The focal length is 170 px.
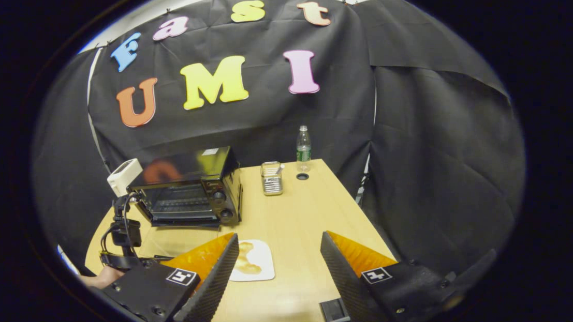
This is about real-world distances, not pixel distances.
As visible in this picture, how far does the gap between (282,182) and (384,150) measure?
0.654 meters

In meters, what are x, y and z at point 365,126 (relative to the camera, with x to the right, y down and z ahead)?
(0.487, -0.249, 0.925)

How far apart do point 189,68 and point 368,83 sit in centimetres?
100.7

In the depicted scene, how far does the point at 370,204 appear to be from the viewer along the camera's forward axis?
1.035 metres

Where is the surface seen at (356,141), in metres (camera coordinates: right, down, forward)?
(0.434, -0.140, 0.962)

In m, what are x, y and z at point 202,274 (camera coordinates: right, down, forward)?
(-0.049, 0.075, 0.065)

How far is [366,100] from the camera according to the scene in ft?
2.778

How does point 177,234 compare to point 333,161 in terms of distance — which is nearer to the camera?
point 177,234

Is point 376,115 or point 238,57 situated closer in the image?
point 238,57

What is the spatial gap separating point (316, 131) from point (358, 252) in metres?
0.858

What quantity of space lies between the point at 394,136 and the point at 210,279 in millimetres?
988

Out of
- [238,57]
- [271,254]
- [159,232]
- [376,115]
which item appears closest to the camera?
[271,254]

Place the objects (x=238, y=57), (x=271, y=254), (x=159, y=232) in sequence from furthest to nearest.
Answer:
1. (x=238, y=57)
2. (x=159, y=232)
3. (x=271, y=254)

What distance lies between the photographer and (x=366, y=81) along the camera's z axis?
795 millimetres

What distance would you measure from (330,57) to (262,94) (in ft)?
1.519

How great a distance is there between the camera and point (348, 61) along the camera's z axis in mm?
741

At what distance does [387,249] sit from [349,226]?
14.8 cm

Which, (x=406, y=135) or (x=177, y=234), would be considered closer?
(x=177, y=234)

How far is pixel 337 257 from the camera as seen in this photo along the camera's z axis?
0.304 ft

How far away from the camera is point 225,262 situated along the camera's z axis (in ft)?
0.302

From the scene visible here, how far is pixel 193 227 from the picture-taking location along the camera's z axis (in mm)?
449

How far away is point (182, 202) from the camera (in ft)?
1.536

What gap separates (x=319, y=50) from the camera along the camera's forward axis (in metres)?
0.699
